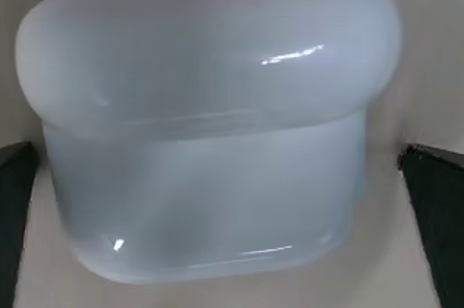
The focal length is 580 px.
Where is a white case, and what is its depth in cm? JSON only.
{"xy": [201, 115], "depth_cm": 7.5}
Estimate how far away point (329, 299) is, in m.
0.111
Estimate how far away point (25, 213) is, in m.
0.092
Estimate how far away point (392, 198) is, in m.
0.105
